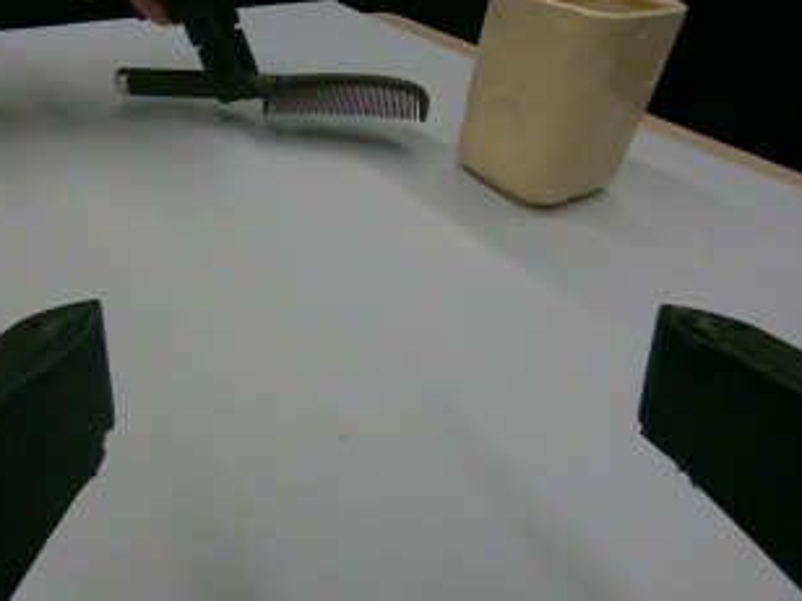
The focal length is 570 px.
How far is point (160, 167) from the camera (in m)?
0.346
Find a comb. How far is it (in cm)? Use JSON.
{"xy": [298, 94], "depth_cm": 37.0}
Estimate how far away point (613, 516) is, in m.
0.182
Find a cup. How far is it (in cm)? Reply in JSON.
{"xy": [579, 35], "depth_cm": 27.0}
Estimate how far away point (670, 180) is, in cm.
37.4
